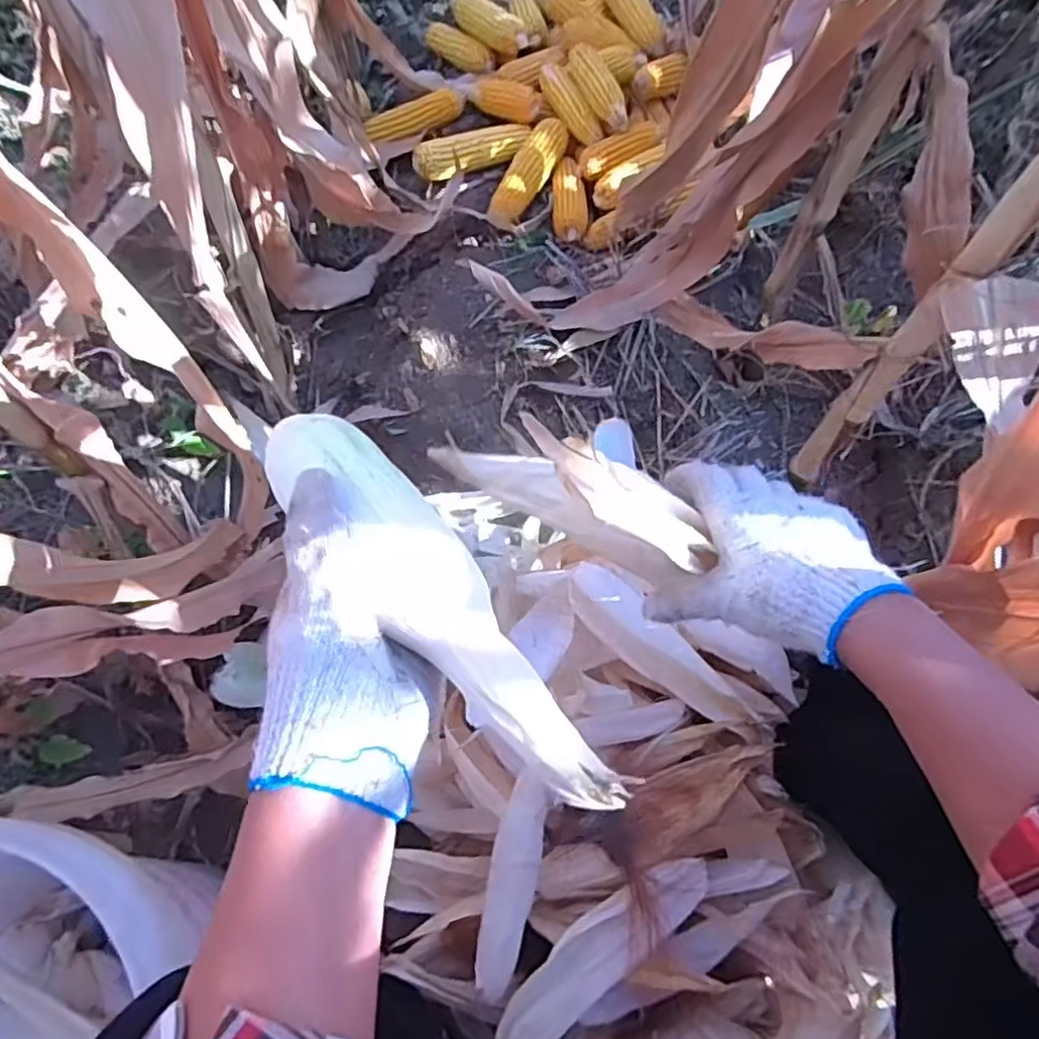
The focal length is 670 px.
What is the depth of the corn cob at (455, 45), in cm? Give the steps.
Endpoints: (426, 29), (492, 70)
Physical size: about 13.5 cm
Apparent size = sqrt((492 - 426)^2 + (70 - 29)^2) = 78 px
Distance = focal length * physical size / apparent size = 670 * 13.5 / 78 = 116.0 cm
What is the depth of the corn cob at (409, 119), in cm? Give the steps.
Endpoints: (367, 135), (465, 98)
Physical size: about 17.3 cm
Apparent size = sqrt((465 - 367)^2 + (135 - 98)^2) = 105 px
Distance = focal length * physical size / apparent size = 670 * 17.3 / 105 = 110.4 cm
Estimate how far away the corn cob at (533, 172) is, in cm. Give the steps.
Endpoints: (560, 120), (496, 225)
Physical size: about 19.1 cm
Apparent size = sqrt((560 - 496)^2 + (225 - 120)^2) = 123 px
Distance = focal length * physical size / apparent size = 670 * 19.1 / 123 = 104.0 cm
